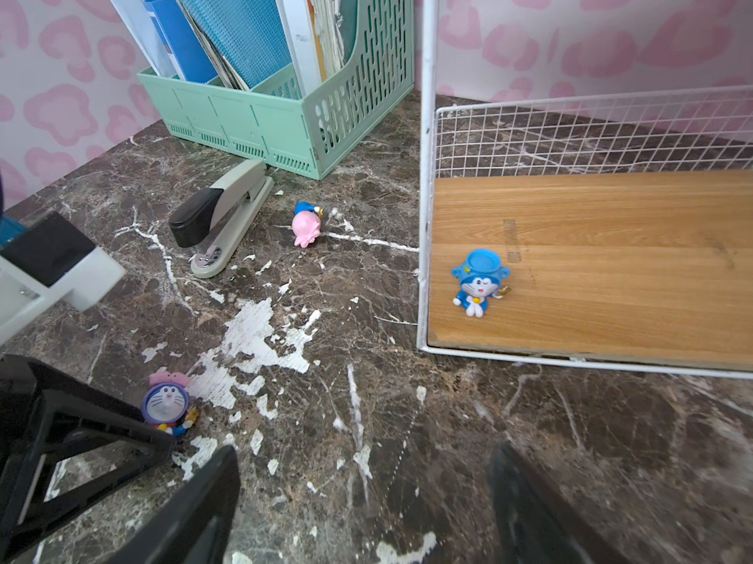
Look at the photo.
If the blue toy @ [480, 274] and the stapler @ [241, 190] were accidentally swapped, on which side of the stapler would the blue toy @ [480, 274] then be, left or right? Left
Sliding the pink toy @ [307, 219] away from the blue toy @ [480, 274]? Push it right or left, as the camera sees it? Left
If this photo were rotated a quarter turn clockwise, which part would the bottom board @ [665, 268] end up in, bottom or top? Bottom
Flicking between left and right images of a stereo camera here, which would appear to jump less: the blue toy @ [480, 274] or the stapler? The stapler
To touch the stapler, would the camera have to travel farther than the blue toy @ [480, 274] is from it? Yes
